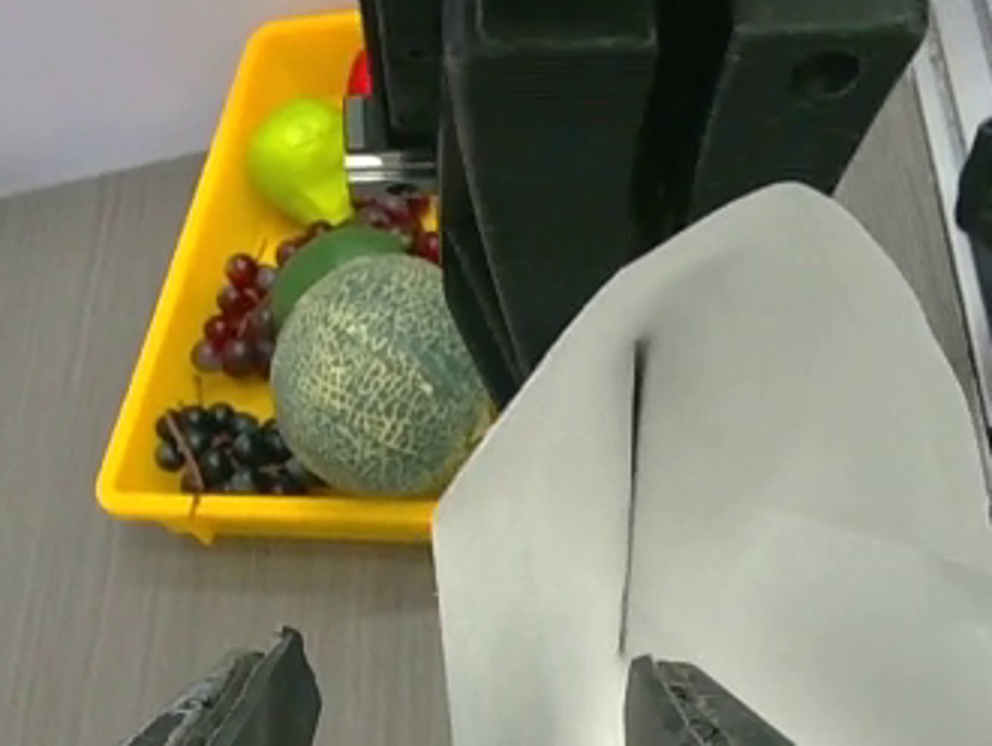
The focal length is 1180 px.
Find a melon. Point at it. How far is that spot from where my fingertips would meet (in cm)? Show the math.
Where the fingertips would meet: pixel (462, 683), depth ≈ 14.9 cm
Melon: pixel (383, 404), depth ≈ 54.1 cm
Forward = object depth − fingertip depth = 54.1 − 14.9 = 39.2 cm
Right of the fingertips ≈ -4.5 cm
Down from the fingertips ≈ -7.9 cm
Distance = √(forward² + right² + down²) = √(39.2² + (-4.5)² + (-7.9)²) = 40.2 cm
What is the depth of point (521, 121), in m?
0.14
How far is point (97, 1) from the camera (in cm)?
79.5
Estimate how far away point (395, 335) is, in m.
0.54
